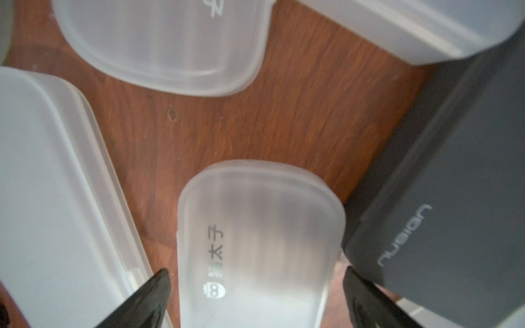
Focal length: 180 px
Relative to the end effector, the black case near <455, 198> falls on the right.
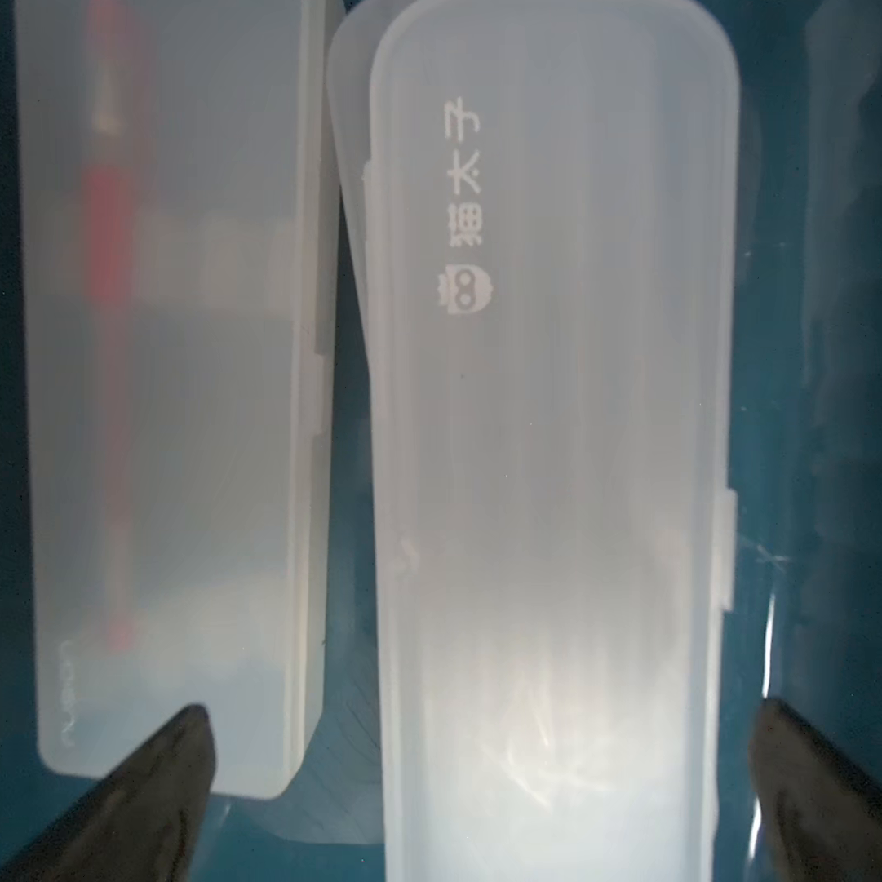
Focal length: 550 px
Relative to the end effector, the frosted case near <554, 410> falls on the right.
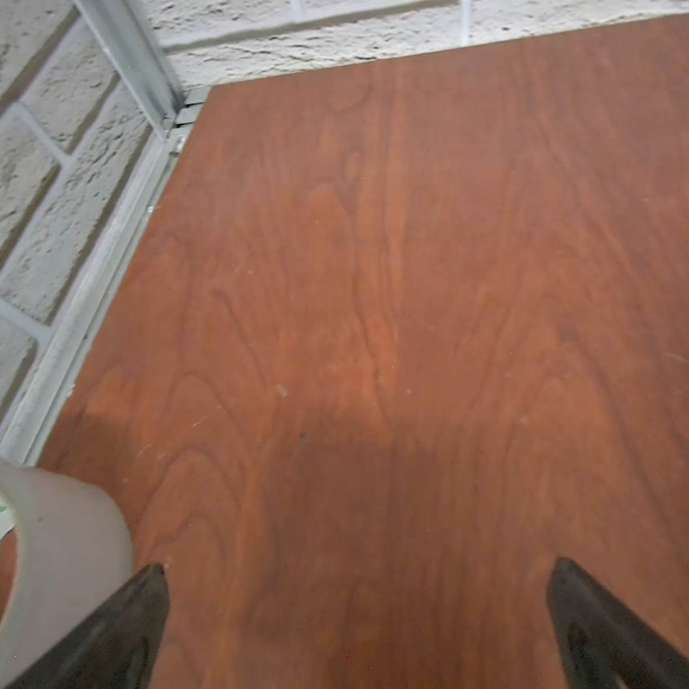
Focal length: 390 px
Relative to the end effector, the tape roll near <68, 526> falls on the left.
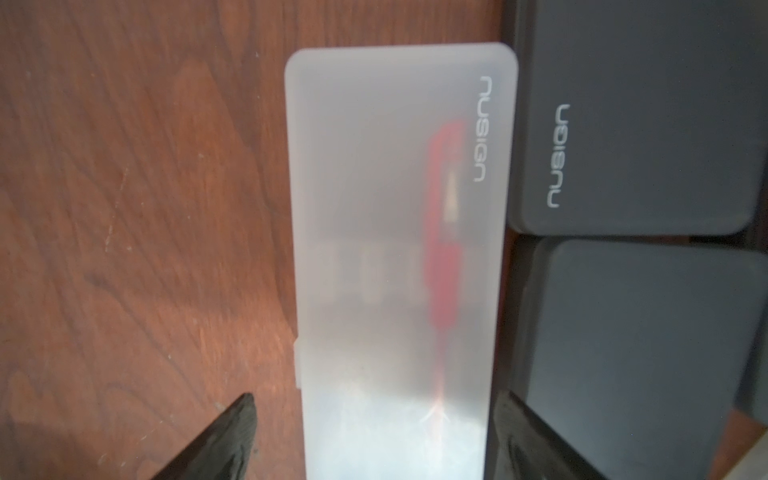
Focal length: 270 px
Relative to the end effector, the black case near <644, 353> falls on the right.
